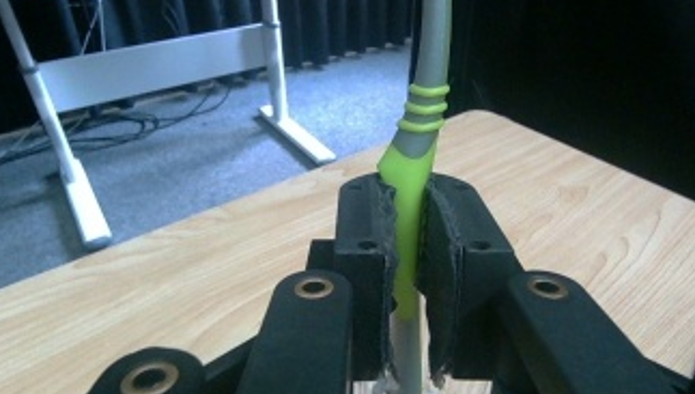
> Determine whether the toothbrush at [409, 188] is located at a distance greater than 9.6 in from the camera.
nope
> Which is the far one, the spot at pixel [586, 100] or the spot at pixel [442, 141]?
the spot at pixel [586, 100]
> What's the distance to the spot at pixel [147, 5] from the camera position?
67.1 in
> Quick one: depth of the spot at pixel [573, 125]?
48.8 in
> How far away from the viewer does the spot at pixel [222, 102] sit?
79.1 in
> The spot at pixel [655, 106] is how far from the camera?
41.2 in
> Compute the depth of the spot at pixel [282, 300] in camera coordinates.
2.8 in
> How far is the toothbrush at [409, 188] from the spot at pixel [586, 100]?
49.7 in
